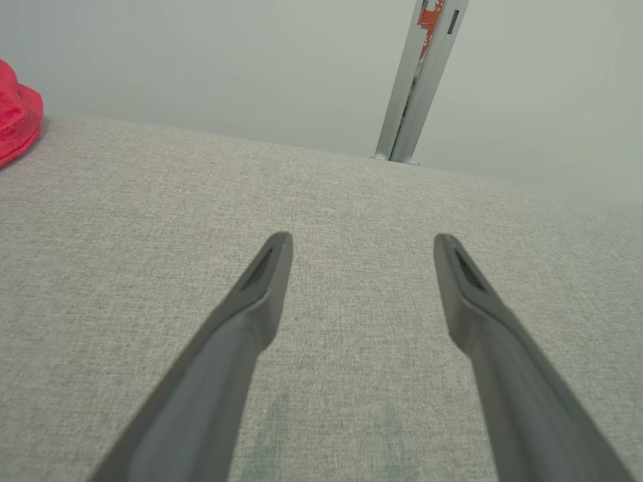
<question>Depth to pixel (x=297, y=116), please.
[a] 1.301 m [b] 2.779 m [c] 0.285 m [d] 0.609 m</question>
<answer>d</answer>
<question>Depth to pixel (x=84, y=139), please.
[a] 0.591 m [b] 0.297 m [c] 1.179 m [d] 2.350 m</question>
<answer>b</answer>
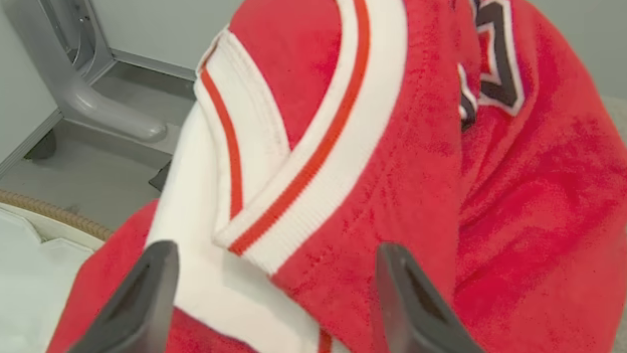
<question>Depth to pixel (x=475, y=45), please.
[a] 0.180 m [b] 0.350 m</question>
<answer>a</answer>
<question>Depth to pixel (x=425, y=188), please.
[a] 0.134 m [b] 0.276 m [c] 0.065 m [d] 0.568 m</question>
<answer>a</answer>
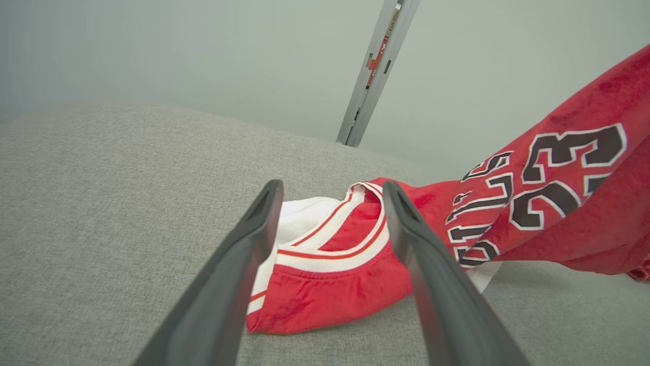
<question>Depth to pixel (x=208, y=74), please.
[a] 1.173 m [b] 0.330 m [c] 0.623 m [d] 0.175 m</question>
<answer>c</answer>
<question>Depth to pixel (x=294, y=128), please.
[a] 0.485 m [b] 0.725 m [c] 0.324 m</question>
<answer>b</answer>
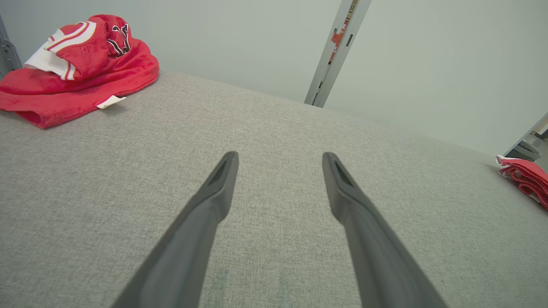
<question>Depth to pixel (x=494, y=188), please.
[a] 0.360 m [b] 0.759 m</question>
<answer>a</answer>
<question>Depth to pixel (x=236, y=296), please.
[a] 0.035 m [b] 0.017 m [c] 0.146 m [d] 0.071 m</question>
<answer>c</answer>
